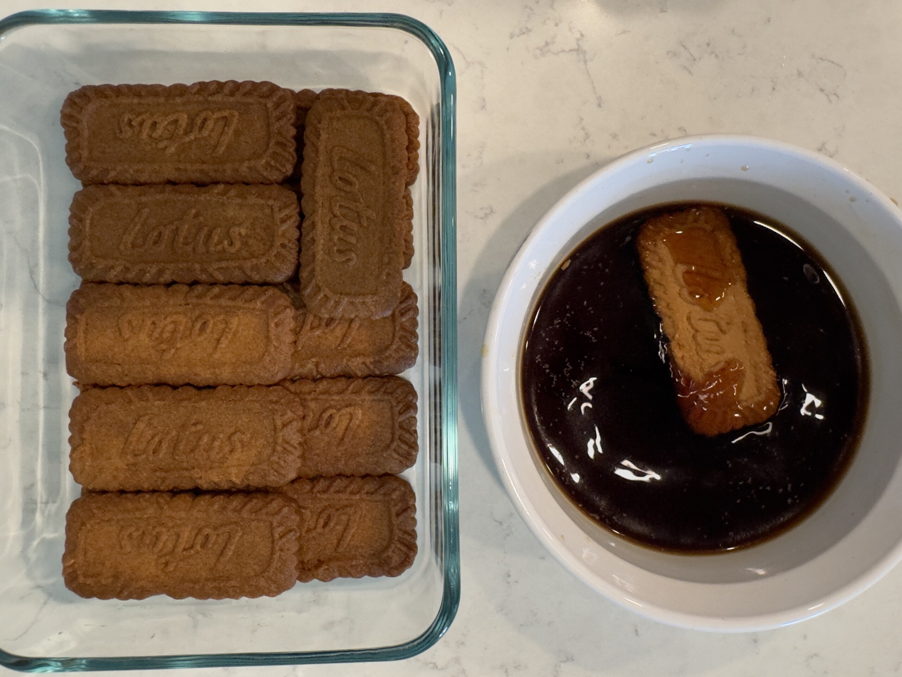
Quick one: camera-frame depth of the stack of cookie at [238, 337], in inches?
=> about 10 inches
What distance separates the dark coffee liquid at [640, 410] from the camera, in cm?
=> about 25 centimeters
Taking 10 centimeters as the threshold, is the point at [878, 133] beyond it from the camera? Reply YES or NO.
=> YES
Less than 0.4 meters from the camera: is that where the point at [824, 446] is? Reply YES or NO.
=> YES
